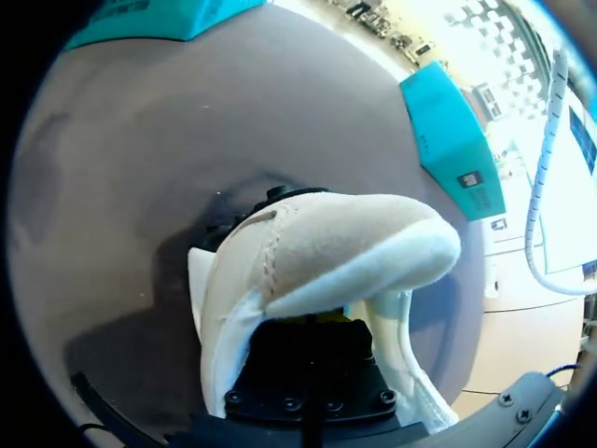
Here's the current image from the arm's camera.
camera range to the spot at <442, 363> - 26.9 cm
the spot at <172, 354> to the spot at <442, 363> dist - 45.3 cm
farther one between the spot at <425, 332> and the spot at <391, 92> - the spot at <391, 92>
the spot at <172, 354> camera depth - 8.3 cm
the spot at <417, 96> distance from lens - 32.6 cm
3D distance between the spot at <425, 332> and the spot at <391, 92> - 46.4 cm
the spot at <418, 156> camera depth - 30.8 cm
